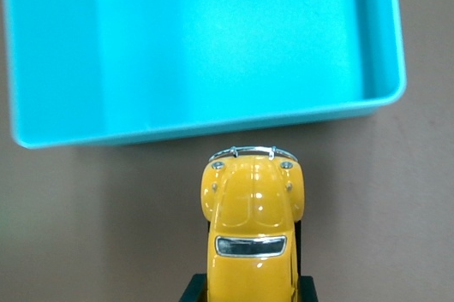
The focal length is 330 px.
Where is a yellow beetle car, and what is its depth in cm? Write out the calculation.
Location: (252, 194)
Edge pixels: (207, 258), (297, 258)
Size in the image = 297 - 207 = 90 px
Real size ≈ 3.7 cm
Depth = focal length × real size / size in the image = 330 × 3.7 / 90 = 13.6 cm
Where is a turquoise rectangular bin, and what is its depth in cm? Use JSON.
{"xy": [130, 50], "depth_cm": 37.1}
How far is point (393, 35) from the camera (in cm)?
23.5
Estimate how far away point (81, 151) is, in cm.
39.2
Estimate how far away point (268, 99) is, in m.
0.34
